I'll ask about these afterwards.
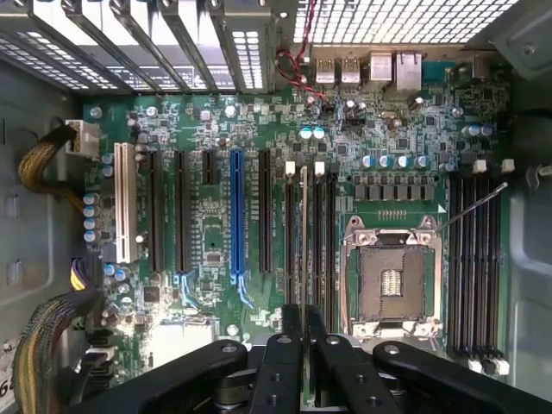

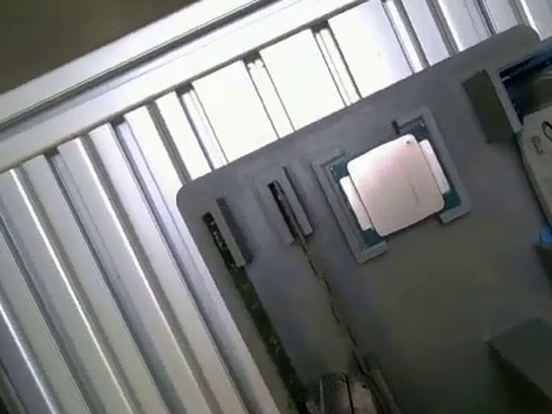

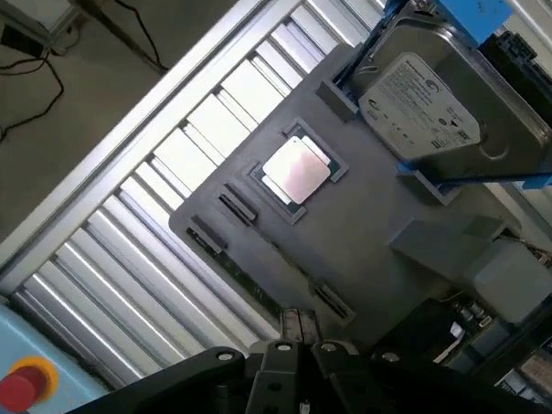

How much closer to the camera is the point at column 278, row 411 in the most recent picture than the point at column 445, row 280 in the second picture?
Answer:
0.203 meters
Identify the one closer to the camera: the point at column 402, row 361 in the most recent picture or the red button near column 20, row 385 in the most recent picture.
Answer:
The point at column 402, row 361 in the most recent picture
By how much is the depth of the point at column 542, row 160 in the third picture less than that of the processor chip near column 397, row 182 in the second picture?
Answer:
0.103 meters
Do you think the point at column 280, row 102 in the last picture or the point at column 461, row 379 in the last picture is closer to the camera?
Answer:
The point at column 461, row 379 in the last picture
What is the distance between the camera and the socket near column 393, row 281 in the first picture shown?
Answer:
0.257 meters
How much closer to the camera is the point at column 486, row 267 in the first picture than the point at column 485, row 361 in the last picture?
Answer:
0.044 meters
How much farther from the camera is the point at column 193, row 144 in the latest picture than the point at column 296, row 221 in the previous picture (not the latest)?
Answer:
0.043 meters
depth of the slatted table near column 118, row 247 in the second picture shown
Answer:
0.295 meters
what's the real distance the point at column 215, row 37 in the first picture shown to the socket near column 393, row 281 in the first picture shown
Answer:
0.204 meters
